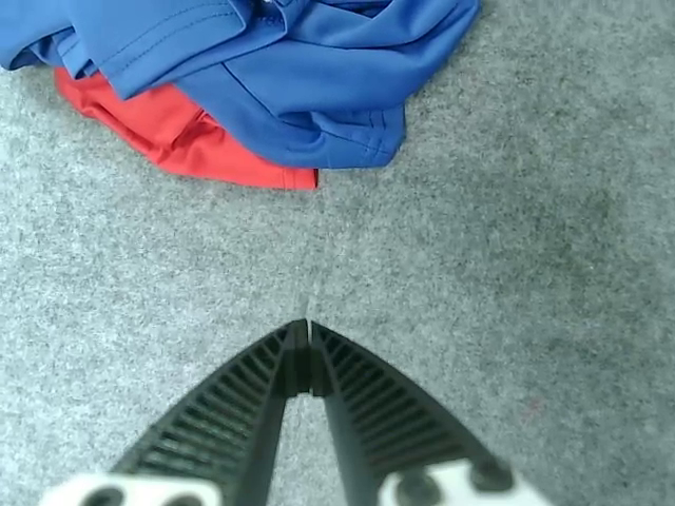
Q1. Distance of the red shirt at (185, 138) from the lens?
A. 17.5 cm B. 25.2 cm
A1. B. 25.2 cm

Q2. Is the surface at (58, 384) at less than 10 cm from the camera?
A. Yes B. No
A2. B. No

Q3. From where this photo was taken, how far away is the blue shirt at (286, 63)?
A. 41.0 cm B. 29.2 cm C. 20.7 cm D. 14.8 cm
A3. C. 20.7 cm

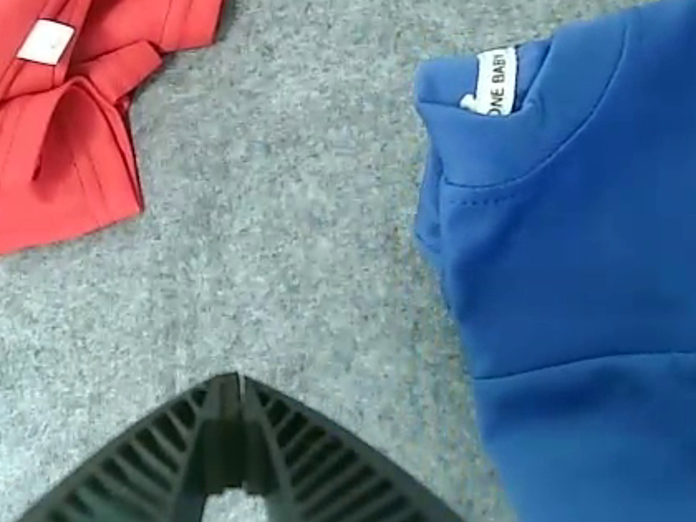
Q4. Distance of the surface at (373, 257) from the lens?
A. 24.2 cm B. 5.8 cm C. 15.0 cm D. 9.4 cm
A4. A. 24.2 cm

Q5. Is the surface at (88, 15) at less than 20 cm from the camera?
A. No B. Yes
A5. A. No

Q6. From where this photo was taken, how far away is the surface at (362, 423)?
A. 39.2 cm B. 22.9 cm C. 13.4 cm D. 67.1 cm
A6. B. 22.9 cm

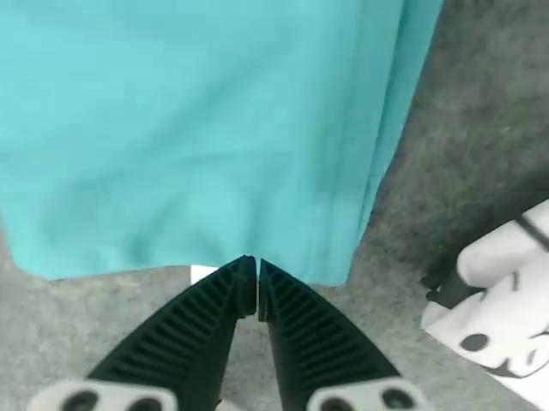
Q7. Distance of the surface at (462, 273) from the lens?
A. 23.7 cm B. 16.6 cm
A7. B. 16.6 cm

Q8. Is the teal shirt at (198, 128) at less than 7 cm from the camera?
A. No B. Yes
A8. A. No

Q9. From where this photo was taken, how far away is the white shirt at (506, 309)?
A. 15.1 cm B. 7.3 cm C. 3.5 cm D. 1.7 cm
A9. A. 15.1 cm

